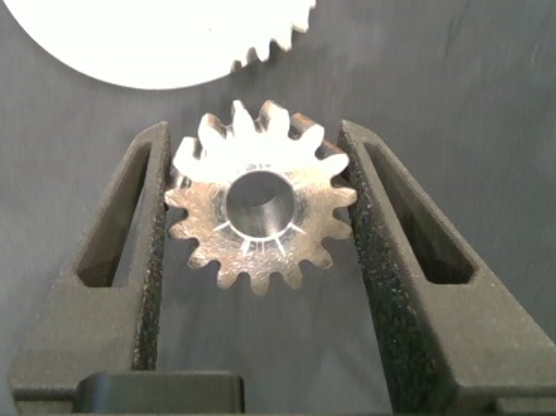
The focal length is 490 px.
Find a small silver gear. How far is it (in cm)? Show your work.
Position in the image: (269, 211)
Opposite edges: (180, 148), (322, 240)
Size in pixels = √((322 − 180)² + (240 − 148)²) = 169 px
Actual size ≈ 3.6 cm
Depth = focal length × actual size ÷ size in pixels = 490 × 3.6 ÷ 169 = 10.4 cm
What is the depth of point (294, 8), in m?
0.163
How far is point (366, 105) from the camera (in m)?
0.196
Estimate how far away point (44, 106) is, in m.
0.202
